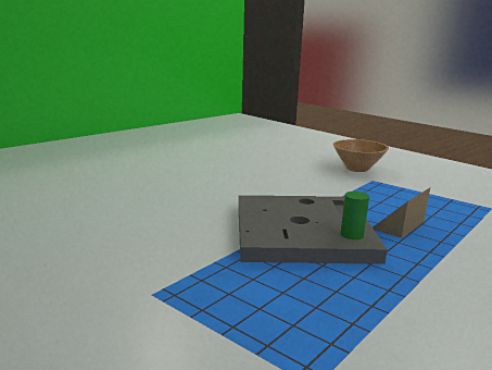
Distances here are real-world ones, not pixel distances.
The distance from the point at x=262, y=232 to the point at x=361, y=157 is 38 cm.
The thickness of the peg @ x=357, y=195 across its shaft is 3 cm.
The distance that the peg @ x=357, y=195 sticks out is 6 cm.
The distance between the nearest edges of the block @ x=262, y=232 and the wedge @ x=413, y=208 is 1 cm.
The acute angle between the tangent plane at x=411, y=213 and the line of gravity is 1 deg.
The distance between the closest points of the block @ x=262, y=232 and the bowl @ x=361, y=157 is 18 cm.
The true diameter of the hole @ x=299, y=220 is 3 cm.
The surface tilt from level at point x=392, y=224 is 90 deg.
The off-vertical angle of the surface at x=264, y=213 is 90 deg.
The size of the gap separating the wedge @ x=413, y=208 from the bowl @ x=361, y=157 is 19 cm.
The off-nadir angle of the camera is 71 deg.
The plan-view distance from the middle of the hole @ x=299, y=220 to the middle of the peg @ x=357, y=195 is 8 cm.
